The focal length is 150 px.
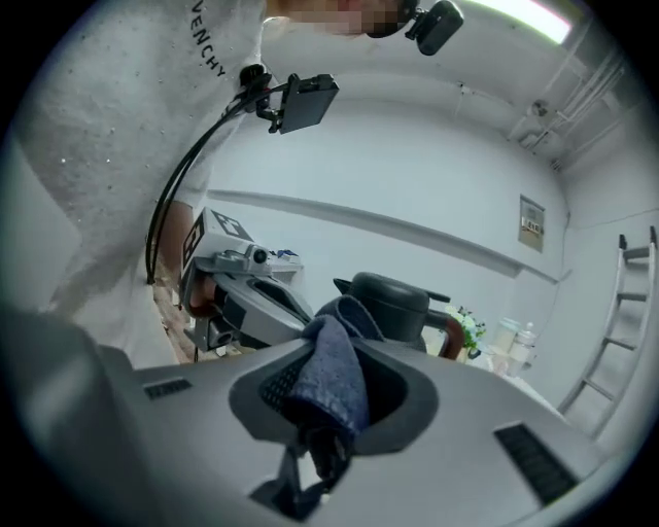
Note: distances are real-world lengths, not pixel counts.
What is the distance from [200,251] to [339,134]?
2.09 metres

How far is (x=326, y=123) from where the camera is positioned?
1.59 meters

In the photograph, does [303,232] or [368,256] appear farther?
[303,232]

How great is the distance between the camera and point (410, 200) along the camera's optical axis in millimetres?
1328

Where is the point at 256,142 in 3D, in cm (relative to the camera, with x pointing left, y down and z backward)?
(121.3, -192.3, -195.8)

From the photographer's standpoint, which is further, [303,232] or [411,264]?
[303,232]

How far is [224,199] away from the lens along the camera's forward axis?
2.31 metres

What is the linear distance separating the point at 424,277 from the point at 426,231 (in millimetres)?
458

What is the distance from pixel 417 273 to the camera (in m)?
1.42

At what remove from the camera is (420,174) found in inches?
50.90

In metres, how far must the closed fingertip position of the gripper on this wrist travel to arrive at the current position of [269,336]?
0.05

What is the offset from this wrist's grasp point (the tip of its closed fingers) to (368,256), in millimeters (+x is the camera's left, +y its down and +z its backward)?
(-362, -123, -1465)

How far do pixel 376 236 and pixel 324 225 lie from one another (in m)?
0.58

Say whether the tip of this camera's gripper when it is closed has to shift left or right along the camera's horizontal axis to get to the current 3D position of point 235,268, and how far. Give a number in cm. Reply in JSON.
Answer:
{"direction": "left", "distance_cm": 10.5}

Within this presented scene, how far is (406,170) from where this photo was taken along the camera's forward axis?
133.3 cm

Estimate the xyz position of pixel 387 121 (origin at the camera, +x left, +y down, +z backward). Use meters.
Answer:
(-0.623, -1.629, -1.369)

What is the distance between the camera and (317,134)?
1.63 metres

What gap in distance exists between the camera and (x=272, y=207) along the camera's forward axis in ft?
6.42

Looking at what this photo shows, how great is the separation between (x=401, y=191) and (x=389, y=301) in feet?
5.00

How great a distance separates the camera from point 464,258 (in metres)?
1.27

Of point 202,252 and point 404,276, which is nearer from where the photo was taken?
point 202,252

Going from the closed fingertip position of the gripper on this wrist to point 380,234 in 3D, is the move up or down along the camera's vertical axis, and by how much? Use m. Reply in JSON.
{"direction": "up", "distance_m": 0.353}

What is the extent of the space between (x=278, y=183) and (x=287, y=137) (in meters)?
0.75

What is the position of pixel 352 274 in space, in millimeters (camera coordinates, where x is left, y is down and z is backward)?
(-202, 113, -1622)

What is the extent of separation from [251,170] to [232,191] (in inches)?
19.42
